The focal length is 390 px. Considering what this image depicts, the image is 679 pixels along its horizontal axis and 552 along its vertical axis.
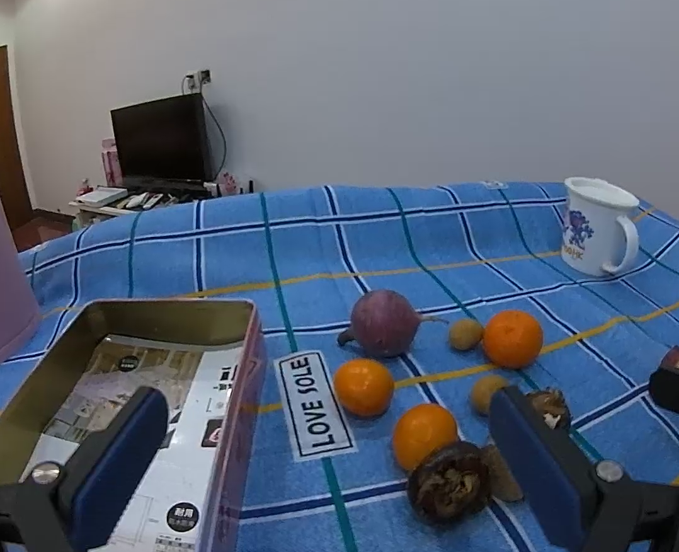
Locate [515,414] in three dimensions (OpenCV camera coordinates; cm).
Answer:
(4.7, 3.7, 9.0)

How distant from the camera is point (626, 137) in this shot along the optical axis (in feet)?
3.207

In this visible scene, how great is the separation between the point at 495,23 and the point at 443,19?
0.615 feet

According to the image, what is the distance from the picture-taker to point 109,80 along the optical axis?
1948 millimetres

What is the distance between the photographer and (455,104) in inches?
48.64

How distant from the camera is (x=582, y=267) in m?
0.394

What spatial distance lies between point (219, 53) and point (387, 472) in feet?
6.181

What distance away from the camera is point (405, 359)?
0.281 m

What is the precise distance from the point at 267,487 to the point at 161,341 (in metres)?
0.163

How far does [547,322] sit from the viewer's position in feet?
1.014

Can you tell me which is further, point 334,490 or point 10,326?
point 10,326

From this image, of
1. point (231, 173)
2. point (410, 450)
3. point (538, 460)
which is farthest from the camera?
point (231, 173)

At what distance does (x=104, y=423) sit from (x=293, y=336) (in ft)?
0.535

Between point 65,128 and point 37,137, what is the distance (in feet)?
2.536

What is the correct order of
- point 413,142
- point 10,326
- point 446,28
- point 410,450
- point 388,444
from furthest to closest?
1. point 413,142
2. point 446,28
3. point 10,326
4. point 388,444
5. point 410,450

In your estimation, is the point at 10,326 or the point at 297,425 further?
the point at 10,326

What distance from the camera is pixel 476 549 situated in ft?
0.472

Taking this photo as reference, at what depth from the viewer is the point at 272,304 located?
1.160 ft

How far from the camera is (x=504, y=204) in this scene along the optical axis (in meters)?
0.465

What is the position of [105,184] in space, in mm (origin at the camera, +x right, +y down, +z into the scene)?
(-1699, -675, 2376)

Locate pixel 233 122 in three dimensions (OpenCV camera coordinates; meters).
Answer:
(-0.497, -0.732, 1.681)

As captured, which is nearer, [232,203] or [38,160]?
[232,203]

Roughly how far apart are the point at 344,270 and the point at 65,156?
10.831 feet
